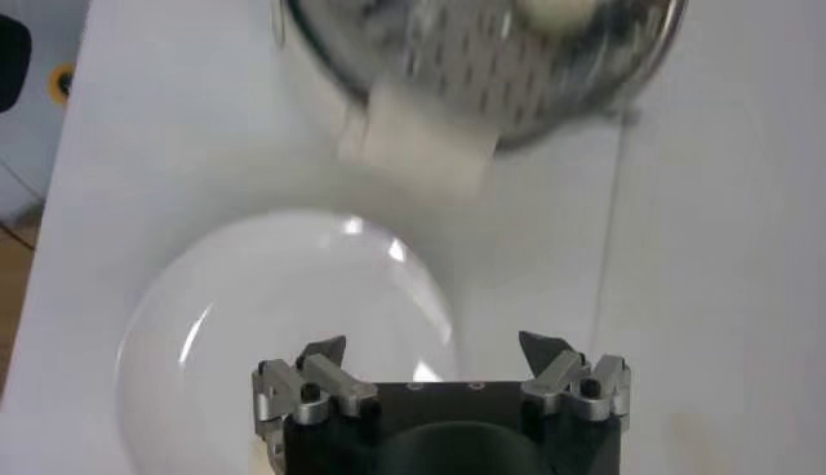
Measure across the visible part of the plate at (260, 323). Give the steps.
Actual size: about 29.9 cm
Edge pixels: (117, 409), (422, 263)
Size in the image = sqrt((422 - 117)^2 + (409 - 263)^2) = 338 px
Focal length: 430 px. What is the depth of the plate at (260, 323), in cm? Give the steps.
Distance from the camera = focal length * actual size / size in the image = 430 * 29.9 / 338 = 38.0 cm
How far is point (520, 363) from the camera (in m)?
0.51
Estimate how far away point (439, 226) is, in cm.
47.1
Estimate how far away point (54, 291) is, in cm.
35.6
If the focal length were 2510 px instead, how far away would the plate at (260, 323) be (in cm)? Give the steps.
Distance from the camera = focal length * actual size / size in the image = 2510 * 29.9 / 338 = 222.0 cm
